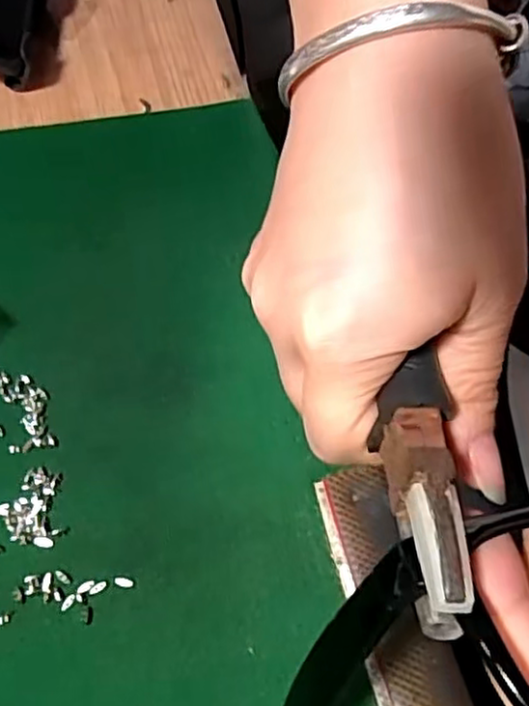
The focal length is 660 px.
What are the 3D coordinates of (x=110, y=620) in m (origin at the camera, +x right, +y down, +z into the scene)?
(-0.057, 0.099, 0.237)

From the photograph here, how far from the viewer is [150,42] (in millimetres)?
362

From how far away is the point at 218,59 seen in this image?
362mm

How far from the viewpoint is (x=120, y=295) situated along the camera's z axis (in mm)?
294

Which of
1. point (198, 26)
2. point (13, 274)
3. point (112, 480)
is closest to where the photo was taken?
point (112, 480)

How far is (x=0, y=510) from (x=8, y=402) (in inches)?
1.75

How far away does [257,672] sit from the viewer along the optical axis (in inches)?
9.48

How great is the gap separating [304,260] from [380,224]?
1.9 centimetres

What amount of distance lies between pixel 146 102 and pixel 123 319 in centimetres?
12.6

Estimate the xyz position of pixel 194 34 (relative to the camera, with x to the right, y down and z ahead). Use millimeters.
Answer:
(-40, -176, 369)

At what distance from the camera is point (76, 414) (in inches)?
10.50

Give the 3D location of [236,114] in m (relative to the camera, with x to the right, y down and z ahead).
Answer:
(-0.016, -0.122, 0.344)

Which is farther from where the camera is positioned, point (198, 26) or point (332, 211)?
point (198, 26)

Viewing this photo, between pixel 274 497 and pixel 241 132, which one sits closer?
pixel 274 497

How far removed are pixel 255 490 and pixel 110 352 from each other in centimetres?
8.4

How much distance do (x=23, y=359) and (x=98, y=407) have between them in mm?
39

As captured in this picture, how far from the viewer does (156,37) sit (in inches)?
14.40

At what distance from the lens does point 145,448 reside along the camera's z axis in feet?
0.873

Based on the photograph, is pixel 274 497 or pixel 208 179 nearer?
pixel 274 497

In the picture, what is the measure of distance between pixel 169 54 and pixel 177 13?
0.033 meters

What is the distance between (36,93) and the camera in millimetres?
334

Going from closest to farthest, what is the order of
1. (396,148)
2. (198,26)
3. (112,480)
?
(396,148)
(112,480)
(198,26)

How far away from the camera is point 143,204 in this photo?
31.5 cm
